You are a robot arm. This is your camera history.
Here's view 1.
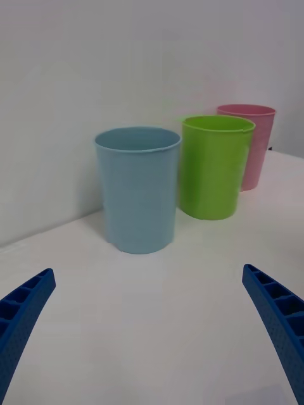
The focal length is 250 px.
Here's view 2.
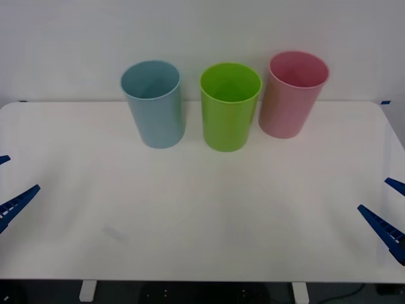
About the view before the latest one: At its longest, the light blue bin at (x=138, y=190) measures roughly 267 millimeters.
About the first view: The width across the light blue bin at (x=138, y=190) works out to 141 millimeters.
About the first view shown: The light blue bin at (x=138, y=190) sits 431 millimeters from the camera.
